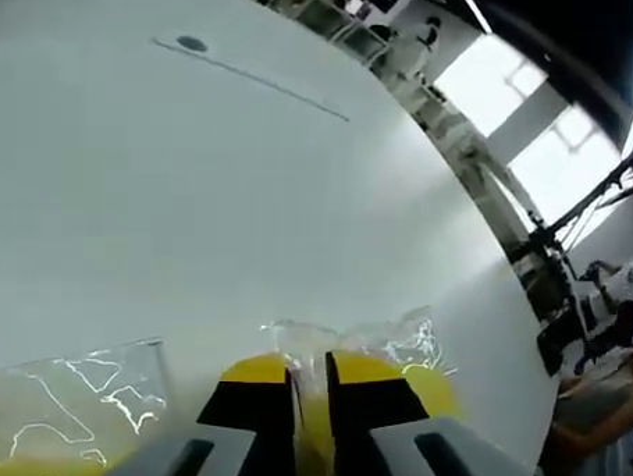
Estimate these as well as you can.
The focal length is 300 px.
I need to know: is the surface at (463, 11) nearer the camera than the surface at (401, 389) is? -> no
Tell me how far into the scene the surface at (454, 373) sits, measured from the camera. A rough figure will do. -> Depth: 0.22m.
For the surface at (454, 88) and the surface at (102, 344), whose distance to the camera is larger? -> That would be the surface at (454, 88).
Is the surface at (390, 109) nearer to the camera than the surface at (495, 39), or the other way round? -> The surface at (390, 109), I think.
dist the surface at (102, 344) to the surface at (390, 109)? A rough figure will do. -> Roughly 0.74m.
